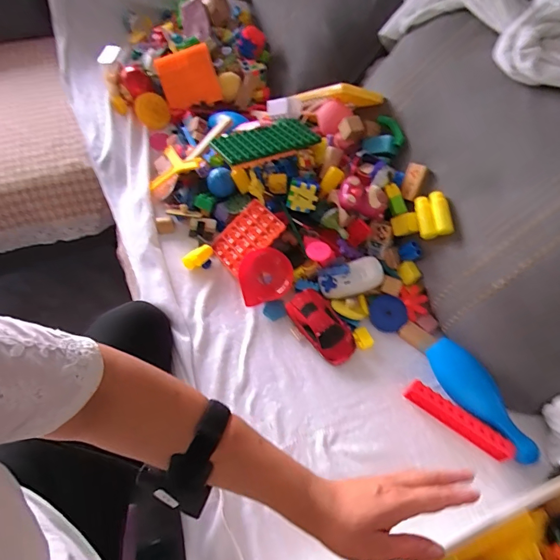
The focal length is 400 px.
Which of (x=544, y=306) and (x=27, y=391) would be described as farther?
(x=544, y=306)

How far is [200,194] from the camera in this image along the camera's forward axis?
2.547 feet

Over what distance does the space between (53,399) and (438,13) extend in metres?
0.836

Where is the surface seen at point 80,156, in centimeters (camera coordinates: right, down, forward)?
(-43.7, -27.0, 88.5)

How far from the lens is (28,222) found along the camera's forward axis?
33.86 inches

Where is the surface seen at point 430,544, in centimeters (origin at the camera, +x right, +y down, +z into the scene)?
(13.2, 23.2, 35.4)

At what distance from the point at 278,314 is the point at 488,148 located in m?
0.421

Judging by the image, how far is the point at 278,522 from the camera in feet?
1.742

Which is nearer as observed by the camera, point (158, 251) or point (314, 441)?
point (314, 441)

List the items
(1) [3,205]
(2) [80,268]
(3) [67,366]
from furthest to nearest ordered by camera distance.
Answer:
1. (2) [80,268]
2. (1) [3,205]
3. (3) [67,366]

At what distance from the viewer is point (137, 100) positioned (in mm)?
936

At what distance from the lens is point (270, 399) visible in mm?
604

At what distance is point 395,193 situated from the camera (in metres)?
0.688

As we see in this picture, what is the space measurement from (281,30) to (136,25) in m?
0.524

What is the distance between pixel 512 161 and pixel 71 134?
2.869ft

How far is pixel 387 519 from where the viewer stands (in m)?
0.351

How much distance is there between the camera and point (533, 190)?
1.889 ft

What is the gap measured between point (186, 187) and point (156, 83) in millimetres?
321

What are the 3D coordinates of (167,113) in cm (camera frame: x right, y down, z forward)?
(-26.0, -38.5, 93.4)

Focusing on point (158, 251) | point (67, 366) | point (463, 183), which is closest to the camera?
point (67, 366)

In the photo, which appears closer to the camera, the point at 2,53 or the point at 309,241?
the point at 309,241

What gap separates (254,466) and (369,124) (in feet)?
2.045

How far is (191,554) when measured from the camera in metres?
0.521
